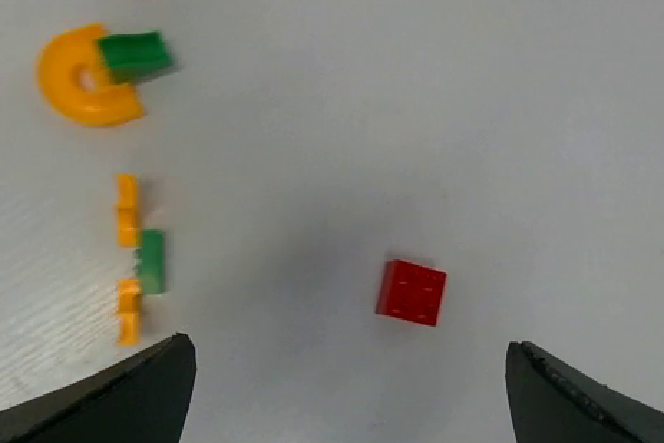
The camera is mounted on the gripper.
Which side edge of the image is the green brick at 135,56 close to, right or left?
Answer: Left.
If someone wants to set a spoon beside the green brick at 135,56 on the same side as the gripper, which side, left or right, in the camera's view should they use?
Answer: Right.
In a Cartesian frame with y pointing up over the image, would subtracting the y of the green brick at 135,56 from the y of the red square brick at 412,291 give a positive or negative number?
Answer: Negative.
